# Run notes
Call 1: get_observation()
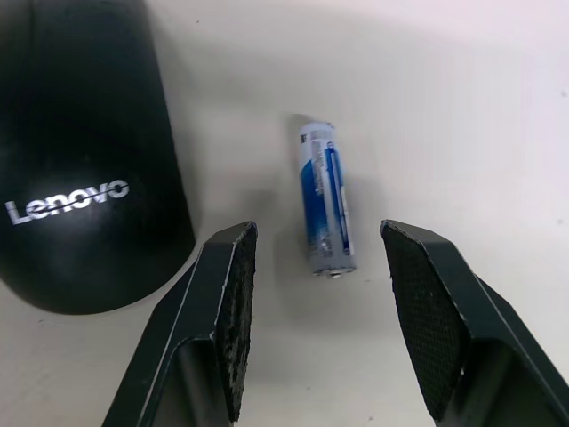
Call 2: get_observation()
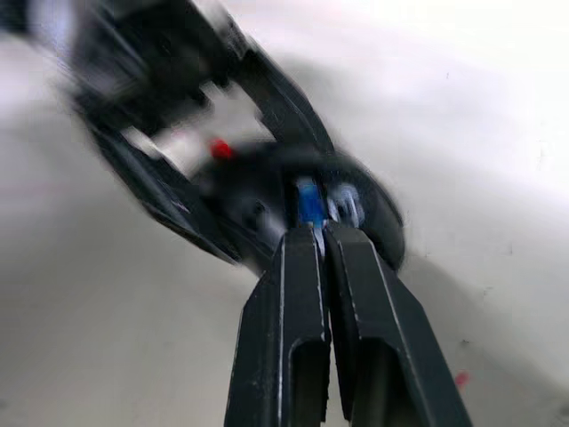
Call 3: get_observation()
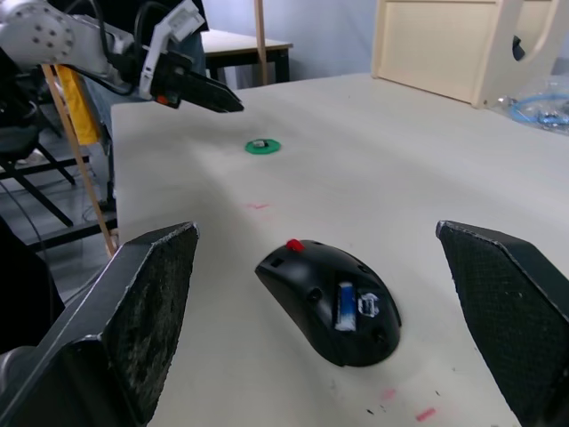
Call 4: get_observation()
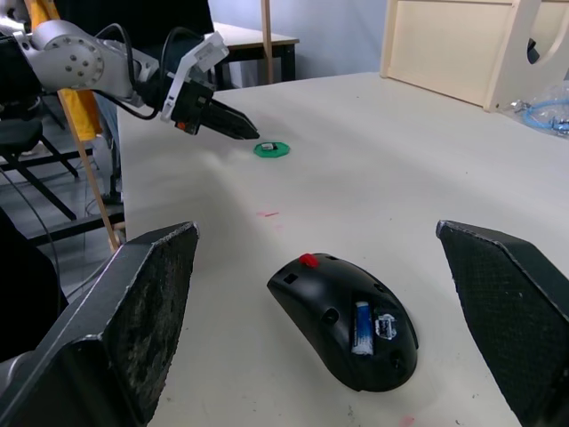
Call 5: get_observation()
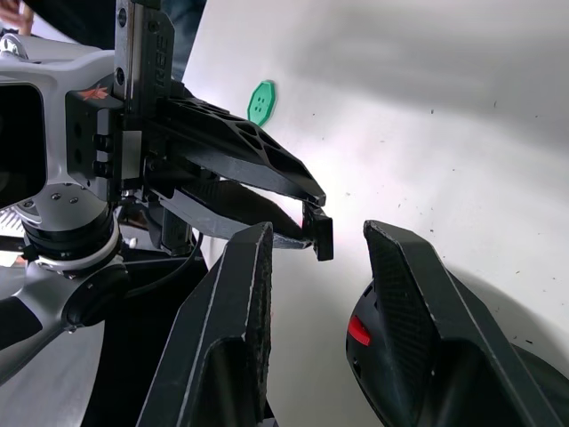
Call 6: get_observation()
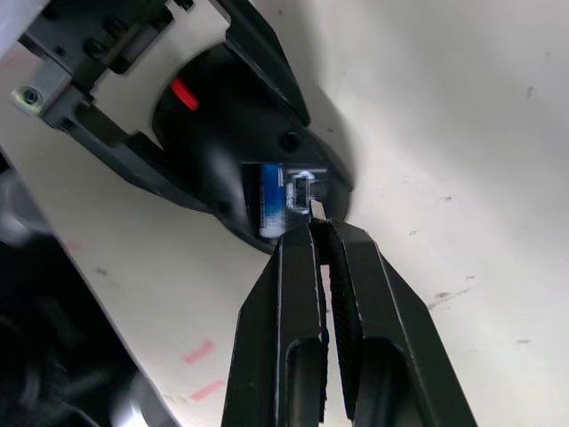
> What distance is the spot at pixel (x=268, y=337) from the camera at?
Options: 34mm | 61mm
61mm
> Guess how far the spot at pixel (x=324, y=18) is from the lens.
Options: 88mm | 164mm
164mm
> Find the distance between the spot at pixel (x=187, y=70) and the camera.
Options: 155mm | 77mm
155mm
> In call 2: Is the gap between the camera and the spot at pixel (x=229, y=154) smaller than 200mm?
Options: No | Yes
Yes
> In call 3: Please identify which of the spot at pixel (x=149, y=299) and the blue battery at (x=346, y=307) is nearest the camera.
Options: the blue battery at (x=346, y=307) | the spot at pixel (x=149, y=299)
the spot at pixel (x=149, y=299)
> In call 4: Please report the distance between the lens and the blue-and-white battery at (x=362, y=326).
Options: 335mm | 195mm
195mm
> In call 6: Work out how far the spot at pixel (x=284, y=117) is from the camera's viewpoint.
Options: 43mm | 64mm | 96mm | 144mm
144mm
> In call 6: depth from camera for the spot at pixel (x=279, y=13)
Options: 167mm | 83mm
167mm
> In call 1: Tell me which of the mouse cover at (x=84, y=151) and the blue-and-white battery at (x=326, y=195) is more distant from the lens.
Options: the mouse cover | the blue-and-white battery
the blue-and-white battery
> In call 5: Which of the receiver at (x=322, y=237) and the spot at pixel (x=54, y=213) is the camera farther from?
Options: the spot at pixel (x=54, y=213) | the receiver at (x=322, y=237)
the spot at pixel (x=54, y=213)
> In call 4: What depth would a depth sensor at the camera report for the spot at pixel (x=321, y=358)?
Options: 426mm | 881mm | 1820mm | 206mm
206mm
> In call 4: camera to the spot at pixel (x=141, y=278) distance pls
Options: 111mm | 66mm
66mm
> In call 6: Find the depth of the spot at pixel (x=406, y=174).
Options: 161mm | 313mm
161mm
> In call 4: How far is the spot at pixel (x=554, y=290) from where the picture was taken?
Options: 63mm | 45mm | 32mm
63mm
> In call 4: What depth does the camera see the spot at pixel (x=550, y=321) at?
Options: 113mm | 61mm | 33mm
61mm
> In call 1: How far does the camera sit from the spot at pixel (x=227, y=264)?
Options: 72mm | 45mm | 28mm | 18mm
72mm
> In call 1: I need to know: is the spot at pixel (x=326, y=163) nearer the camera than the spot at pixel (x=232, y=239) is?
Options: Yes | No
No
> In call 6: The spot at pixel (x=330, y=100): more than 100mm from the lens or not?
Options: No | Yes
Yes
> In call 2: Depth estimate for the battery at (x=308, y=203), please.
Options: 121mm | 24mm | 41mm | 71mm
121mm
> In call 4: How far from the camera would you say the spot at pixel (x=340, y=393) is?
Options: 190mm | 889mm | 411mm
190mm
